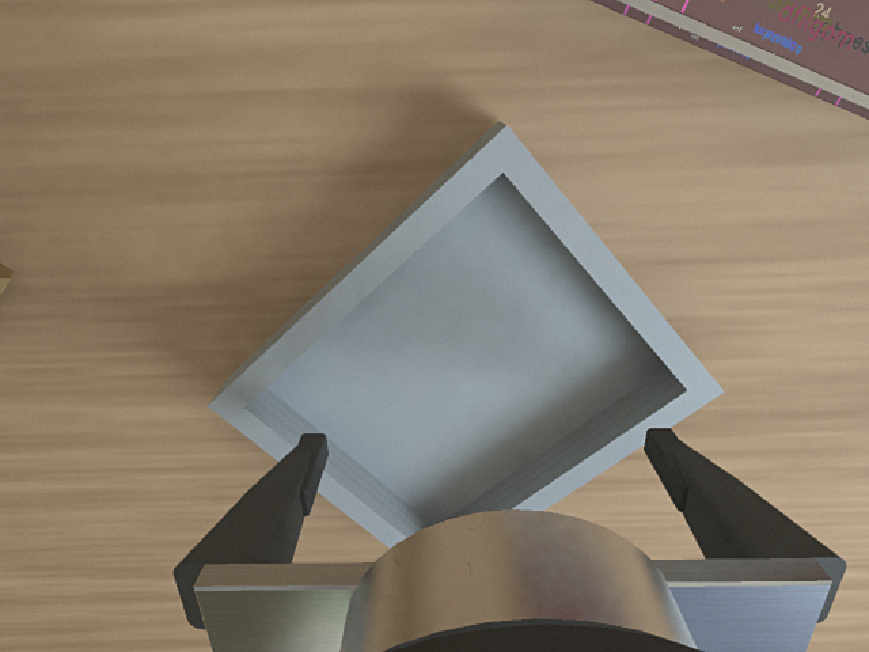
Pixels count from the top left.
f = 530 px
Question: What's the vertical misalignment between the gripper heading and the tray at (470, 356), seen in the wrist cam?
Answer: 1.4 cm up

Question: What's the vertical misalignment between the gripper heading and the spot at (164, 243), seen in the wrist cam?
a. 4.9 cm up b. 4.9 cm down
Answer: a

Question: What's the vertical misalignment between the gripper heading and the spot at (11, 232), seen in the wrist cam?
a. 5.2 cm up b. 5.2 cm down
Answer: a

